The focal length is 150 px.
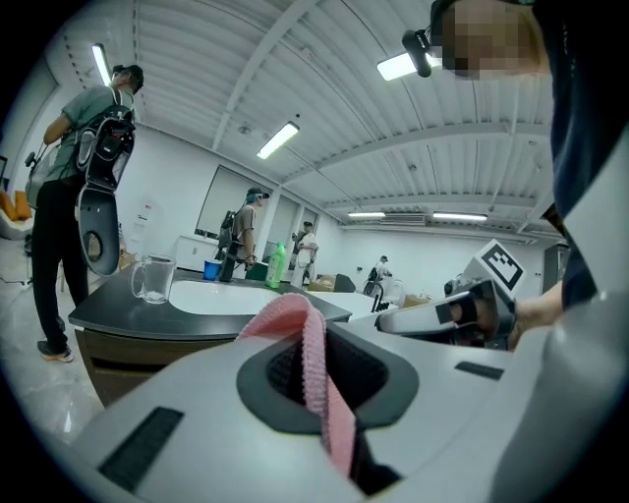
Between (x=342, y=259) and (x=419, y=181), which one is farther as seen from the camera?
(x=342, y=259)

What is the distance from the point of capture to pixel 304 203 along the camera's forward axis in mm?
4607

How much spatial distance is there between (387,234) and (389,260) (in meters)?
0.885

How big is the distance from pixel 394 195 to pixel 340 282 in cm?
249.4

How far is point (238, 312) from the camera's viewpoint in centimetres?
36.7

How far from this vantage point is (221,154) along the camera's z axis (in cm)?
263.0

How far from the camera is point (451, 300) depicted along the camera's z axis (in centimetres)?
13.9

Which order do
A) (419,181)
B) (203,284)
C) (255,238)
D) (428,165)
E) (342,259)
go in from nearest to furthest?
(203,284)
(428,165)
(419,181)
(255,238)
(342,259)

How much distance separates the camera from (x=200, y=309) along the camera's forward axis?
12.07 inches

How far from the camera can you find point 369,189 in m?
3.317

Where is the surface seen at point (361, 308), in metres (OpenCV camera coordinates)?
(0.460, 0.608, 1.471)

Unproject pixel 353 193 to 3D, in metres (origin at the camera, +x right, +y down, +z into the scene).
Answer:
(0.947, -1.540, 3.717)

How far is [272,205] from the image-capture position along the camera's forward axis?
3.893m

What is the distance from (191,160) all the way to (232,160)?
93.6cm

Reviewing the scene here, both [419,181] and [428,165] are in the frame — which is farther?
[419,181]

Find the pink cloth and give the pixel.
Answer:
(313, 344)

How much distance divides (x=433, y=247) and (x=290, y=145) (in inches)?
172.74

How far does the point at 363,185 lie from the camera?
323.5 centimetres
